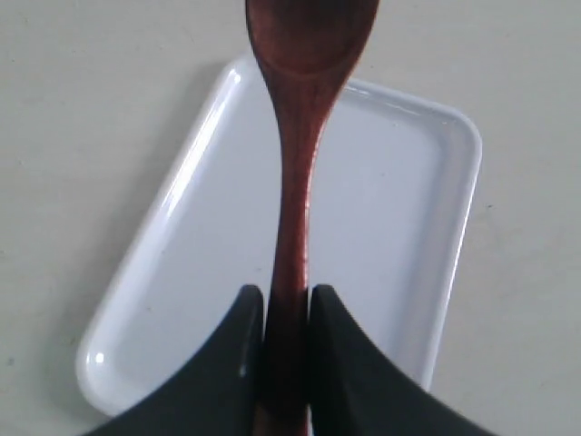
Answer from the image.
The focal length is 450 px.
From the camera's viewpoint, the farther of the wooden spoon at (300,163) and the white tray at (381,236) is the white tray.
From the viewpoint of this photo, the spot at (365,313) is 28.2 centimeters away.
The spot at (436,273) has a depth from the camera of 29.0 centimeters.
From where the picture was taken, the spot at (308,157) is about 11.0 centimeters away.
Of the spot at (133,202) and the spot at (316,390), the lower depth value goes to the spot at (316,390).
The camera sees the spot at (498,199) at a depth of 31.3 centimeters.
